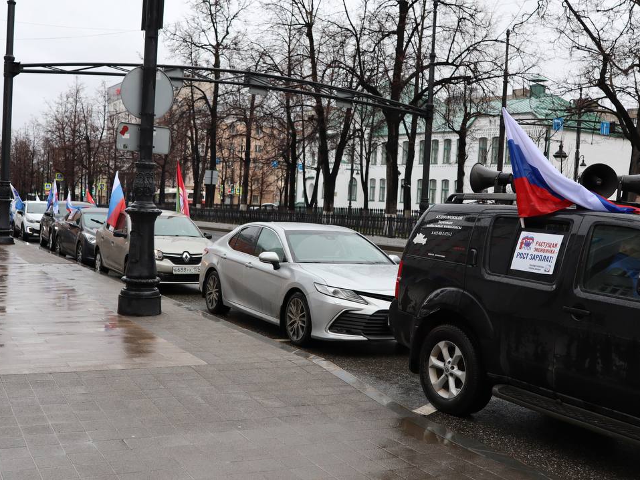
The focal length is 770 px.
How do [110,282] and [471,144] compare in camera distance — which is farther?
[471,144]

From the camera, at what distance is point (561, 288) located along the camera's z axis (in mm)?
5259

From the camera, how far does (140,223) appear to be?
10.0m

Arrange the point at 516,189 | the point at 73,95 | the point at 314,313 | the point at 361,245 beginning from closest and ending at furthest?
the point at 516,189 < the point at 314,313 < the point at 361,245 < the point at 73,95

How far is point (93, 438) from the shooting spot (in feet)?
16.0

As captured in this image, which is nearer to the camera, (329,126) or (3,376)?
(3,376)

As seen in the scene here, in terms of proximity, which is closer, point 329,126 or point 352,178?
point 329,126

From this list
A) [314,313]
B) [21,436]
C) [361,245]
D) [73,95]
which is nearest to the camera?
[21,436]

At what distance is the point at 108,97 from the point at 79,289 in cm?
5278

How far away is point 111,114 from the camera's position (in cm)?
6851

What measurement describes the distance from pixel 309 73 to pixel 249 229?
28.0 m

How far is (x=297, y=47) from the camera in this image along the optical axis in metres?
36.5

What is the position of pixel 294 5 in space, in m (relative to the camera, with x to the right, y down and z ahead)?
(-1.21, -11.17, 36.71)

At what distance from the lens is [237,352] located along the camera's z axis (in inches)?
309

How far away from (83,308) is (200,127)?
3847cm

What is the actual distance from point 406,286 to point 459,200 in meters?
0.88

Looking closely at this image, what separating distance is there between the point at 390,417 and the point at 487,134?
69.0 meters

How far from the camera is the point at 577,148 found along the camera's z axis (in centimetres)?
4424

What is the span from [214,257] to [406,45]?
75.0 ft

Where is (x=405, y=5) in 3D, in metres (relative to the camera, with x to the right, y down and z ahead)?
(3.52, -9.63, 31.80)

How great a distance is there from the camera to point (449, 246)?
6.36m

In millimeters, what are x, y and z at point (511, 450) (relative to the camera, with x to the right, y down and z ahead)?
(1351, 1481, 5455)

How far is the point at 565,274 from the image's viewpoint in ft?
17.3
